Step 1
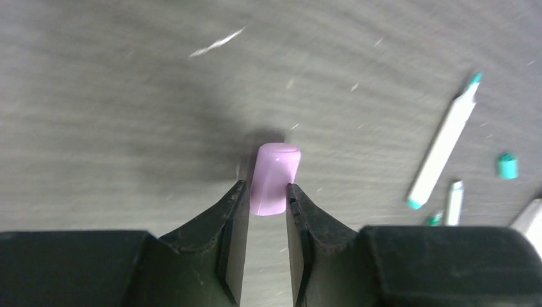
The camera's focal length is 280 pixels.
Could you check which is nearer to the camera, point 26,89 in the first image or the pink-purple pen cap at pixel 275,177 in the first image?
point 26,89 in the first image
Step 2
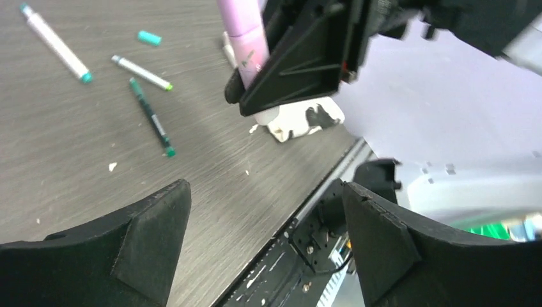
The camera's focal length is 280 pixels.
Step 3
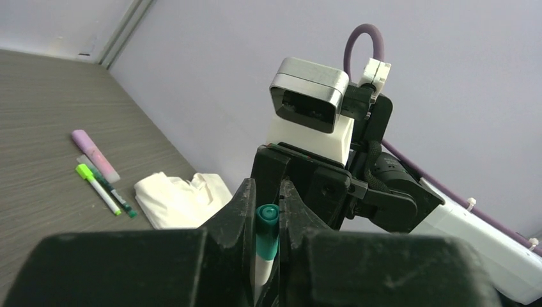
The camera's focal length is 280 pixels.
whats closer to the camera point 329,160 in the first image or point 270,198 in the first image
point 270,198 in the first image
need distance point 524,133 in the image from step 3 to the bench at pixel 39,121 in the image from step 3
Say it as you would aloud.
eighty-nine centimetres
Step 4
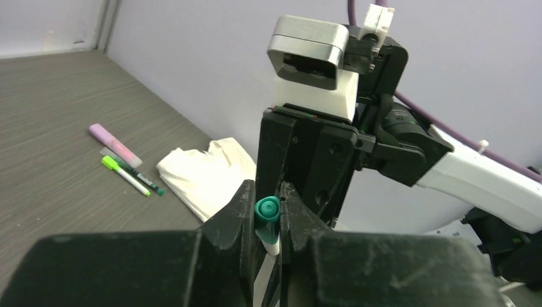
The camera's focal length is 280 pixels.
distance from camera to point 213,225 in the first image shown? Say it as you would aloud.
nine centimetres
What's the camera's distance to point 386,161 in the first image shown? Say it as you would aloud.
twenty centimetres
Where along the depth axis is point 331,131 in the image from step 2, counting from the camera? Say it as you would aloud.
sixty-four centimetres
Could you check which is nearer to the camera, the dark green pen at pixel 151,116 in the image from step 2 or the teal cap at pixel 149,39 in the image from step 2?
the dark green pen
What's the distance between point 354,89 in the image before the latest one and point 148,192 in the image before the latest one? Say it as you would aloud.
forty-five centimetres
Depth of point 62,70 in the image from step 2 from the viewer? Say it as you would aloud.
thirty-two centimetres
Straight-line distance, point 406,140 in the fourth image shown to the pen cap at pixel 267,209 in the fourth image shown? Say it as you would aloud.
eighteen centimetres
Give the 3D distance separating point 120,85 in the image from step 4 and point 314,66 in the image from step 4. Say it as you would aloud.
sixty-seven centimetres
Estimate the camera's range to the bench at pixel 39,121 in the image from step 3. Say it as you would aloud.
forty-seven centimetres
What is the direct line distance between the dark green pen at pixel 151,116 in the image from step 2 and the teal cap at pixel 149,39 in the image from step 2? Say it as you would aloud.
fourteen centimetres
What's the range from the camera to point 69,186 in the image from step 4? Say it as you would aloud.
forty-four centimetres
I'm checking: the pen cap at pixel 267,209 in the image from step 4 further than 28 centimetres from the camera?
no
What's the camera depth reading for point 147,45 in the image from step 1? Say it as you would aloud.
eleven centimetres
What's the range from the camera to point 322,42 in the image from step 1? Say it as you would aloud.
fourteen centimetres
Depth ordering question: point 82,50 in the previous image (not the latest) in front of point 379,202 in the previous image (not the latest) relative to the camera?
no
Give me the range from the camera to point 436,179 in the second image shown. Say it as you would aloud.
thirty-four centimetres
